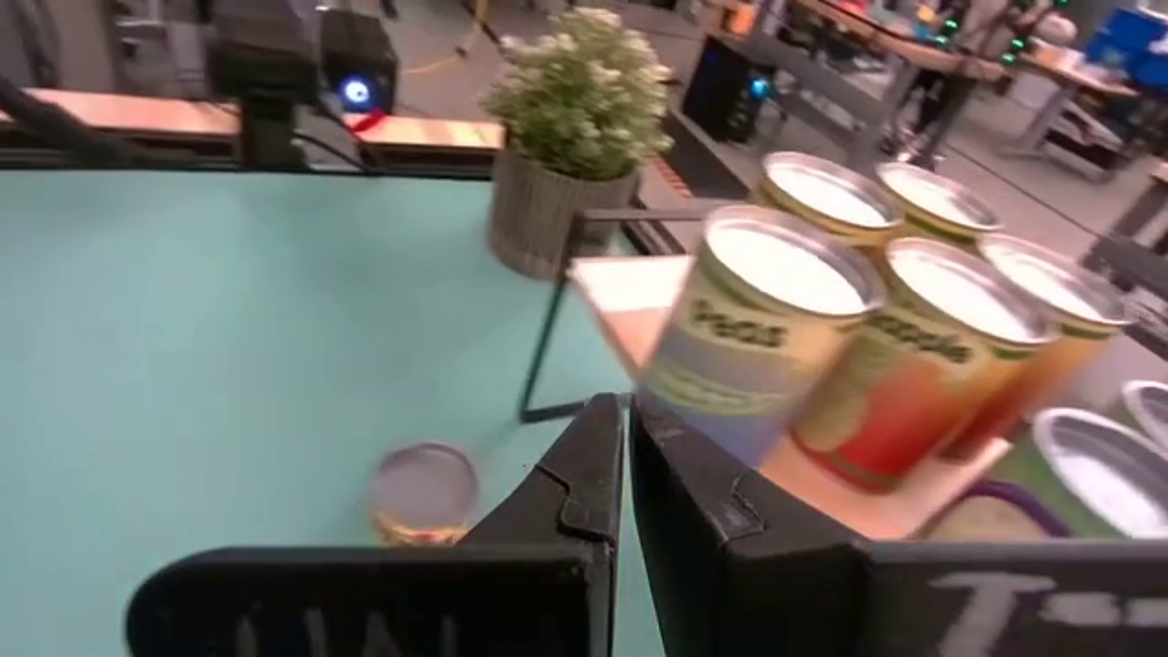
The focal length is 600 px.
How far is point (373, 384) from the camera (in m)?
0.434
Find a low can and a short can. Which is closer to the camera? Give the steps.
Low can: pixel (780, 292), depth: about 20.5 cm
Short can: pixel (951, 218), depth: about 30.2 cm
Compare the depths: 20.5 < 30.2
Answer: low can
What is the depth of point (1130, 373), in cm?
238.2
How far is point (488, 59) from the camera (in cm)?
354.6
